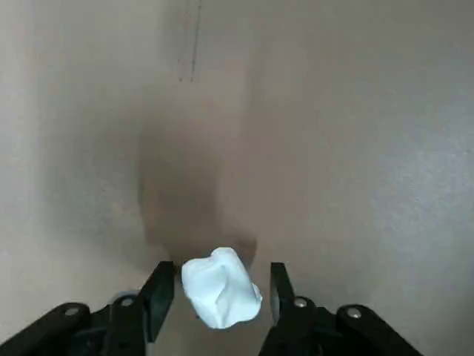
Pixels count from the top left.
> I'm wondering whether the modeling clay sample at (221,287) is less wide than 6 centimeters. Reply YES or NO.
YES
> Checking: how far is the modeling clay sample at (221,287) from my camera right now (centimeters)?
13.8 centimeters
